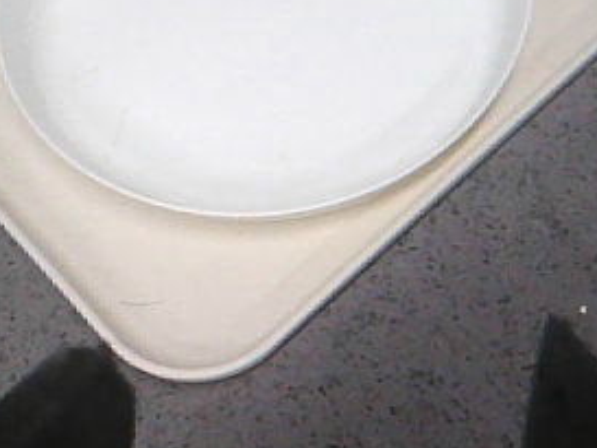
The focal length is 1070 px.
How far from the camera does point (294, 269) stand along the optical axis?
337mm

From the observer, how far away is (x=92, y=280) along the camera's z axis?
34.1cm

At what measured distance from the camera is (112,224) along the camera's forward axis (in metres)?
0.350

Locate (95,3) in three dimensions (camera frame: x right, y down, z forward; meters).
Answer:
(-0.074, -0.080, 0.388)

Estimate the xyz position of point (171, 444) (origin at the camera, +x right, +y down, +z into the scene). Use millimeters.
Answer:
(-37, 64, 318)

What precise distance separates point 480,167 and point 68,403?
0.858 feet

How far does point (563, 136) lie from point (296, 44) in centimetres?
9.7

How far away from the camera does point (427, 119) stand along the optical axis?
1.154 ft

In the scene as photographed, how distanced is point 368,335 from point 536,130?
0.298ft

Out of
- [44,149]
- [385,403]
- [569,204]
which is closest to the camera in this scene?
[385,403]

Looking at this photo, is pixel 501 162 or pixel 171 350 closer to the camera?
pixel 171 350

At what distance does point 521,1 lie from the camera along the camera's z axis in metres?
0.357

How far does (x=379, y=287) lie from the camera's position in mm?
333

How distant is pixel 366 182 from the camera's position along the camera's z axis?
1.125ft

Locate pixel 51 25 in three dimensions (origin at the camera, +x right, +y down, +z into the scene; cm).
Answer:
(-8.8, -7.1, 38.1)

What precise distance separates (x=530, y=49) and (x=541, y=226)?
2.64 inches

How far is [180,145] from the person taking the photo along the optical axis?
1.174ft

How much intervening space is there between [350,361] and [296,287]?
0.029 meters

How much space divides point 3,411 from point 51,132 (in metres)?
0.261

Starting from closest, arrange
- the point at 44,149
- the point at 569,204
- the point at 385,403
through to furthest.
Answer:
the point at 385,403
the point at 569,204
the point at 44,149

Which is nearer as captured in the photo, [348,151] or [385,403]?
[385,403]

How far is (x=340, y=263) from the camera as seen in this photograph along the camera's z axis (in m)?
0.335

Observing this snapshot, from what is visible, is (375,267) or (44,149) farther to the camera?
(44,149)
